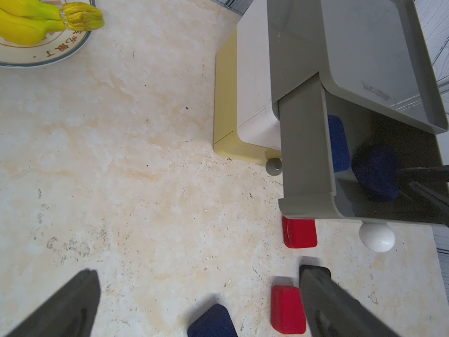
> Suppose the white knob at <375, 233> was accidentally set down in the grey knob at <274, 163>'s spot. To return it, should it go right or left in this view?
right
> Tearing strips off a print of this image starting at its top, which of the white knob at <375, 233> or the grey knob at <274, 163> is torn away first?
the grey knob
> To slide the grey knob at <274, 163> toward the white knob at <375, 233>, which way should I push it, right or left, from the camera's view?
right
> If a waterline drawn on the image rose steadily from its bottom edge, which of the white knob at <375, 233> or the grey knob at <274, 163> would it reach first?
the white knob
